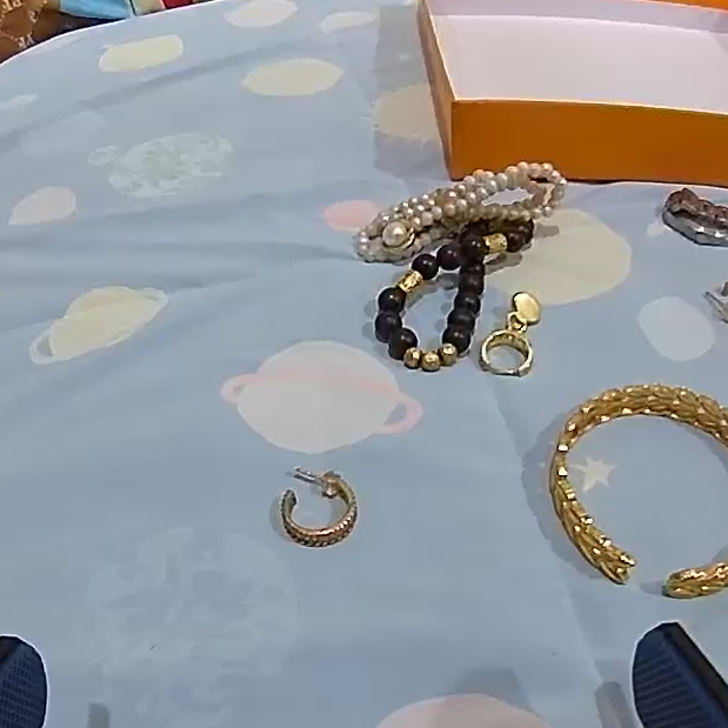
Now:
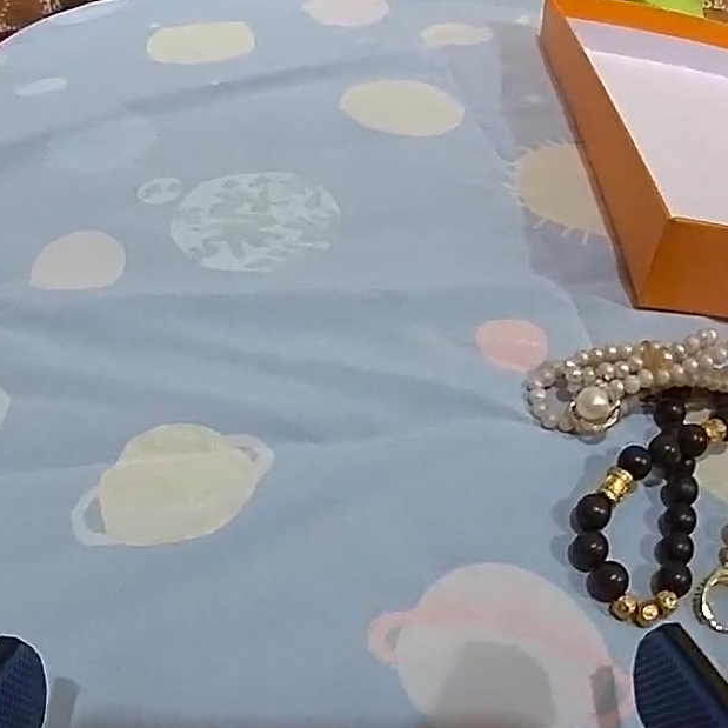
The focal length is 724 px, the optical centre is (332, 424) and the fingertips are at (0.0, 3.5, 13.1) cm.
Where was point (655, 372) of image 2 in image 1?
[443, 206]
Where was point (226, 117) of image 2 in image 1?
[155, 102]
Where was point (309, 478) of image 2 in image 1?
[192, 307]
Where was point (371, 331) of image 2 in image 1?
[247, 219]
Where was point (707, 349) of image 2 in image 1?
[481, 184]
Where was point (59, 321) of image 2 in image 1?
[29, 243]
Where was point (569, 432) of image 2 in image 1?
[384, 260]
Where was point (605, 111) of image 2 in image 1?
[435, 47]
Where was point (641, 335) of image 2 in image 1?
[438, 187]
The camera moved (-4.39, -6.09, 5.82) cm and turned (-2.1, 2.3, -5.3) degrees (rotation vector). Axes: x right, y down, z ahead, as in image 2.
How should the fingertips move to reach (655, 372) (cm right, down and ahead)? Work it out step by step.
Match in image 1: (443, 206)
Lens distortion: too large to triangulate
Depth ≈ 16.2 cm
Right of the camera ≈ 7.8 cm
Down from the camera ≈ -1.3 cm
From the fingertips = (right, down, depth) - fingertips = (7.8, -1.3, 16.2) - (0.0, 3.5, 13.1) = (7.8, -4.8, 3.1) cm
If I closed now, would that point be between the fingertips? no
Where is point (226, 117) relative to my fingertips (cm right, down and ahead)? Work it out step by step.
Match in image 1: (155, 102)
Lens distortion: too large to triangulate
Depth ≈ 25.7 cm
Right of the camera ≈ -4.1 cm
Down from the camera ≈ -11.7 cm
From the fingertips = (right, down, depth) - fingertips = (-4.1, -11.7, 25.7) - (0.0, 3.5, 13.1) = (-4.1, -15.2, 12.6) cm
If I closed now, would that point be between the fingertips? no
